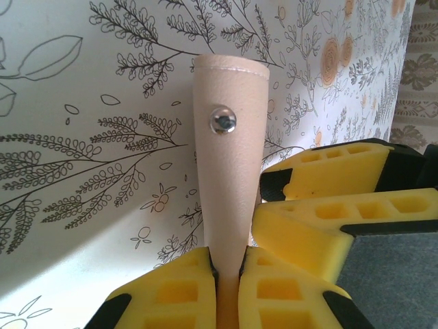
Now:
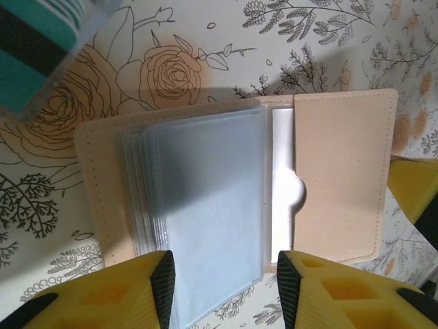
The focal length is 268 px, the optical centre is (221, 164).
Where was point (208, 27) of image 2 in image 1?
out of view
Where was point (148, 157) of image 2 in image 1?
out of view
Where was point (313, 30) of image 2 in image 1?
out of view
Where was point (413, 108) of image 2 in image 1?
[340, 32]
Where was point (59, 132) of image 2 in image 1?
out of view
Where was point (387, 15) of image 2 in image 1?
out of view
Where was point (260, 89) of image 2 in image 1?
out of view
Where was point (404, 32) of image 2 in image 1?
out of view
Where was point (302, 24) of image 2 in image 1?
out of view
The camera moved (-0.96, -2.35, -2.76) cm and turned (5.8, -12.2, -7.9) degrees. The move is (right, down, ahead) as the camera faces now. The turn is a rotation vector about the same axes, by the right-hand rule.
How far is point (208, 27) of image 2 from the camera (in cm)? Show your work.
Match in image 1: out of view, so can't triangulate
Depth by eye ≈ 10.9 cm
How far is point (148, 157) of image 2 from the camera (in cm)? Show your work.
Match in image 1: out of view, so can't triangulate
Depth by eye ≈ 9.9 cm
